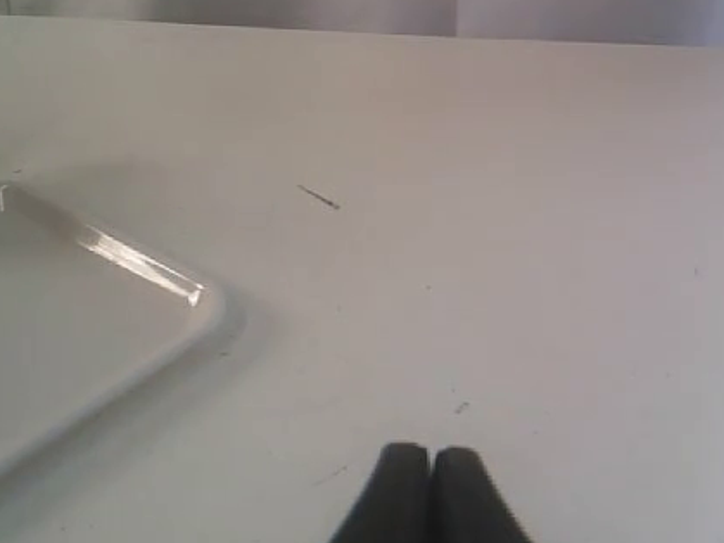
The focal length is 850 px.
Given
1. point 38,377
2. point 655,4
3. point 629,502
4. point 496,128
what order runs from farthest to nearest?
1. point 655,4
2. point 496,128
3. point 38,377
4. point 629,502

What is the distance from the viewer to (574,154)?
22.19 inches

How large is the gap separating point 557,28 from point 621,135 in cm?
22.2

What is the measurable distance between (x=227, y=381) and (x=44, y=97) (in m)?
0.378

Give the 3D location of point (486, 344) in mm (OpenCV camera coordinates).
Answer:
(60, 35, 407)

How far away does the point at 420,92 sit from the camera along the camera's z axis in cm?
65.9

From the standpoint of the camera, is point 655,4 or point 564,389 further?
point 655,4

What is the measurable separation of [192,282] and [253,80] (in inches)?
11.12

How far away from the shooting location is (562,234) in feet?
1.584

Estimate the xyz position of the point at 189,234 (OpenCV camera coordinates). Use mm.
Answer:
(-99, -21, 501)

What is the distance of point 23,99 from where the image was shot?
67.2 cm

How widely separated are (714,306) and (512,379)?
0.393 ft

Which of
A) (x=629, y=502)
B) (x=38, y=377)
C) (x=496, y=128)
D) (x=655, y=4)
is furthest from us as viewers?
(x=655, y=4)

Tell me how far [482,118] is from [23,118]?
33.4cm

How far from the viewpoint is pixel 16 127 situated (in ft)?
2.069

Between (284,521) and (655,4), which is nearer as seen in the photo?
(284,521)

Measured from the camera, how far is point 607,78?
664 millimetres

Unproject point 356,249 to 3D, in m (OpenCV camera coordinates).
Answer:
(-0.003, -0.012, 0.480)

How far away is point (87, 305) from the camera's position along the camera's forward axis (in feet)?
1.470

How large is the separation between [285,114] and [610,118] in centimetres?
23.7

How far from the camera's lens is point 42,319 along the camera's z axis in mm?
440

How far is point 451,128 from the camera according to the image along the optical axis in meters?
0.603
